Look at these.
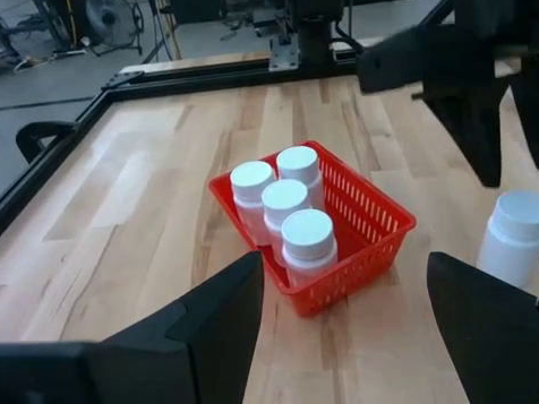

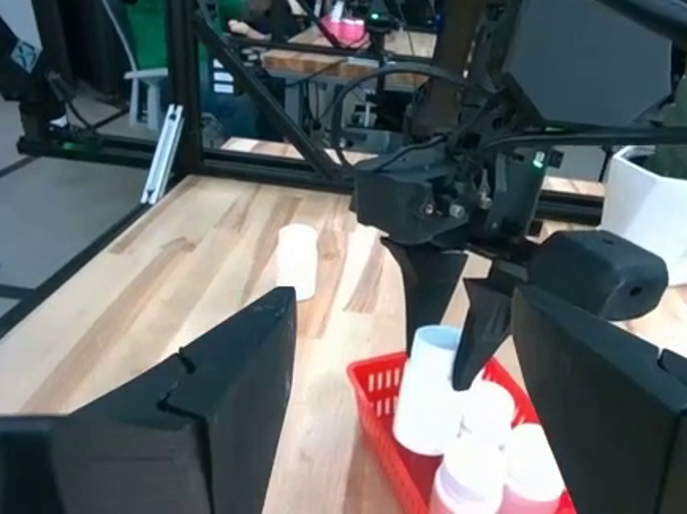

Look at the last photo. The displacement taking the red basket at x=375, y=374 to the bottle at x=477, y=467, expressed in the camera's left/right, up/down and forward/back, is 2.2 in to the right, 1.0 in down and 3.7 in back.
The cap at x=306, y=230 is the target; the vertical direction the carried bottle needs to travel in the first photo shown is down.
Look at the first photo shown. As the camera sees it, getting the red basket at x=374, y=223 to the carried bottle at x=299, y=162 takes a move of 2.5 in to the left, 2.0 in up and 0.0 in back.
